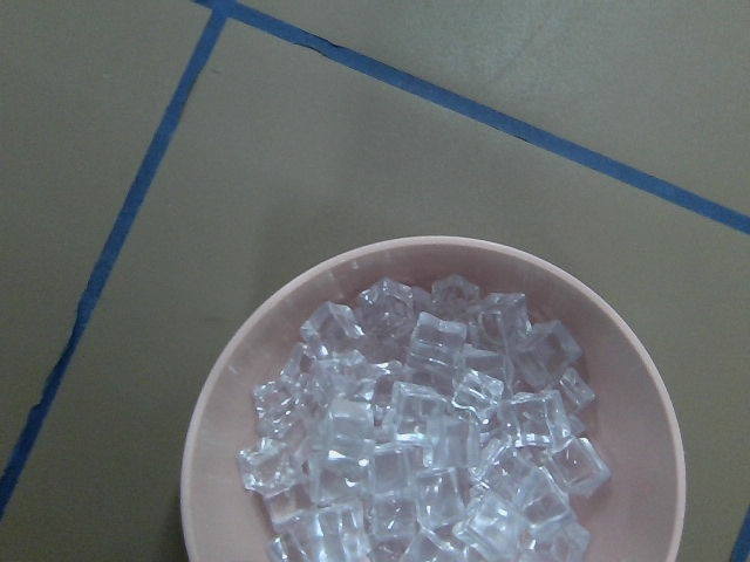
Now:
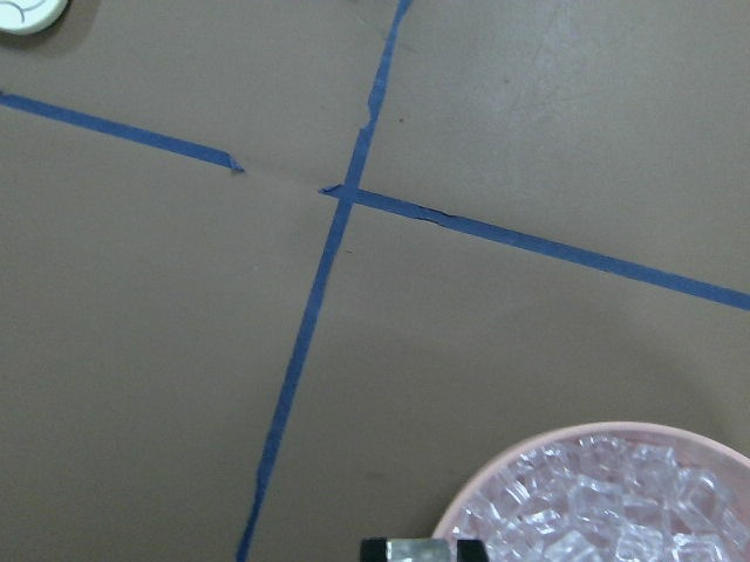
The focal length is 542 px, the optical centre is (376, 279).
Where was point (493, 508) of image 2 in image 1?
[324, 348]
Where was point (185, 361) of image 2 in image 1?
[10, 170]
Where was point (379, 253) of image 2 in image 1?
[249, 77]
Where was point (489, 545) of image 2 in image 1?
[312, 385]
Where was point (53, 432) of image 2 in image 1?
out of view
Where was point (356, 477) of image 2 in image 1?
[191, 320]
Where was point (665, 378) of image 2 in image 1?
[539, 251]
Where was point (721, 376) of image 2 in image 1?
[598, 255]
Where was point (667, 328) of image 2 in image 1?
[549, 198]
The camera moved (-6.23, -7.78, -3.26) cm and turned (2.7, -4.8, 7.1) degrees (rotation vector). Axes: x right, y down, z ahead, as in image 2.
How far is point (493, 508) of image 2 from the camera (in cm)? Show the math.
Same point in image 1: (324, 348)
Lens distortion: small
Without the rotation = (324, 348) rotated by (-2.7, 4.8, -7.1) degrees = (380, 377)
Parallax in y = 377 - 508 = -131 px
Pixels from centre = 377 - 279 = 98 px
Depth = (focal length × move down - pixels from centre × move ahead) / parallax = (542 × (-7.78) - 98 × (-3.26)) / (-131) = (-4216.76 - (-319.48)) / (-131) = -3897.28 / (-131) = 29.8 cm
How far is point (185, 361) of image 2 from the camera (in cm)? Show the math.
Same point in image 1: (10, 170)
Lens distortion: small
Without the rotation = (10, 170) rotated by (-2.7, 4.8, -7.1) degrees = (66, 242)
Parallax in x = 66 - 185 = -119 px
Pixels from centre = 66 - 376 = -310 px
Depth = (focal length × move right - pixels from centre × move ahead) / parallax = (542 × (-6.23) - (-310) × (-3.26)) / (-119) = (-3376.66 - 1010.6) / (-119) = -4387.26 / (-119) = 36.9 cm
